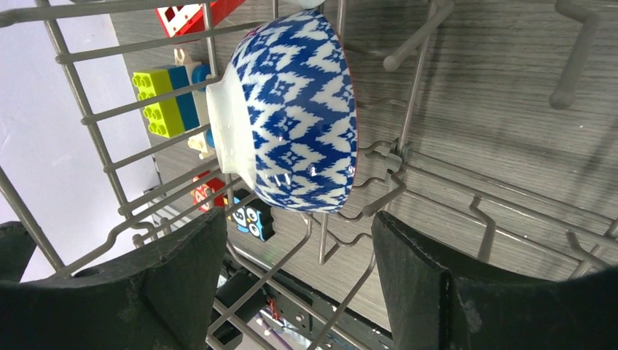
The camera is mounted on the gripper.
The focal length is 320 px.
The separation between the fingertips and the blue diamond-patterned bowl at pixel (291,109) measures 50 millimetres.
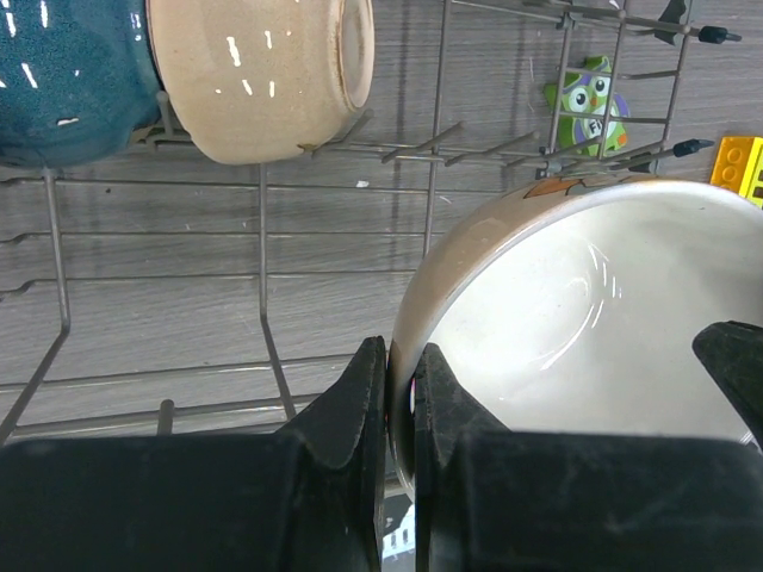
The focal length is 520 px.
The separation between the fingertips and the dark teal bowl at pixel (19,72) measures 159 millimetres.
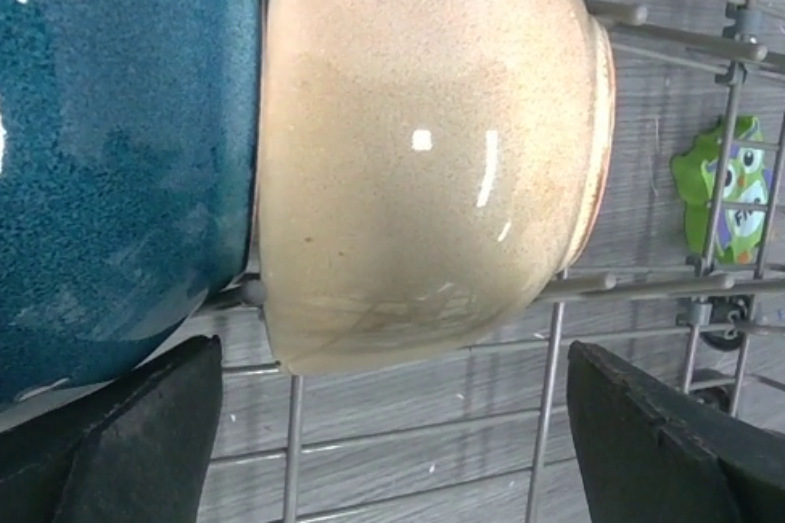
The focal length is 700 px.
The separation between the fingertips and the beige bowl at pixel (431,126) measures 54 millimetres.
